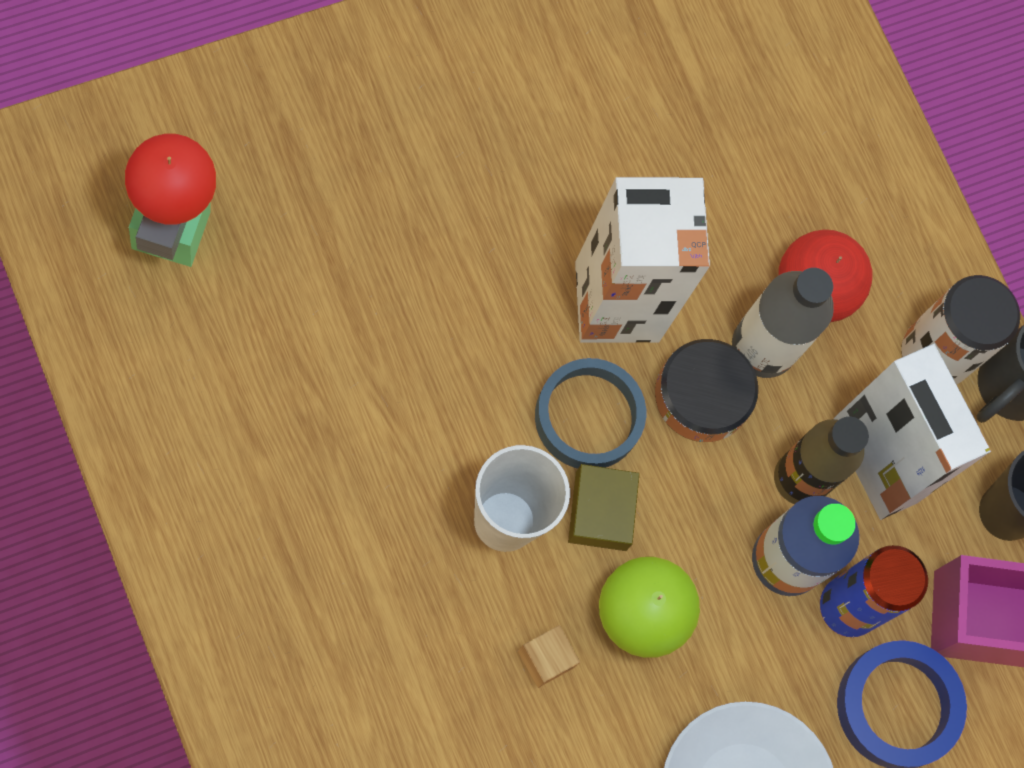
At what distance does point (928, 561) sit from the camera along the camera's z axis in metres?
1.768

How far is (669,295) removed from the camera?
5.473 feet

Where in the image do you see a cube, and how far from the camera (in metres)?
(548, 656), 1.666 metres

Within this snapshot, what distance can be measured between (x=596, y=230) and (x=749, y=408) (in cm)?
20.4

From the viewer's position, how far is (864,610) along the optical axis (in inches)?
64.83

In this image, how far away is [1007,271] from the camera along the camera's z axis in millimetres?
2647

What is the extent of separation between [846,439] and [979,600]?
0.233 meters

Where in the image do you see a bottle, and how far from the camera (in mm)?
(785, 321), 1679 mm

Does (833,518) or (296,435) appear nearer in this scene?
(833,518)

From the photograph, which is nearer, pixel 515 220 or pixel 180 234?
pixel 180 234

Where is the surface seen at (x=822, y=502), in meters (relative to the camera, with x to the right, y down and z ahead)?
(0.249, 0.095, 1.650)

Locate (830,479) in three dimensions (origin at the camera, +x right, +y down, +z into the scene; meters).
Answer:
(0.260, 0.078, 1.677)

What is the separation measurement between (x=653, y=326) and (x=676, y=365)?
0.039m

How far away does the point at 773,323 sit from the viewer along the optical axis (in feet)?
5.535

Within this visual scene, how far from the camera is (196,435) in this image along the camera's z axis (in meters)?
1.715

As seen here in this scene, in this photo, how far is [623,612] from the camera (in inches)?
65.05

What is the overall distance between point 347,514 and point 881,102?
0.626 metres

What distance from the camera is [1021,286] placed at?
8.672ft
